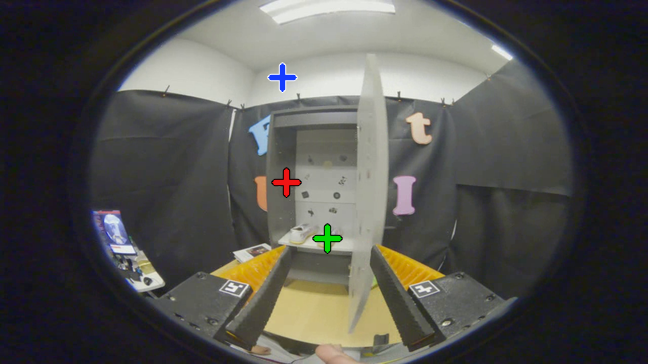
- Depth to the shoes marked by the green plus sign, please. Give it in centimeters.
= 69.9
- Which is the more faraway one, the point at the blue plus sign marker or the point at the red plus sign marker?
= point at the blue plus sign marker
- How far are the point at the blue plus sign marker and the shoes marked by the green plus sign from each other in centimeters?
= 187.1
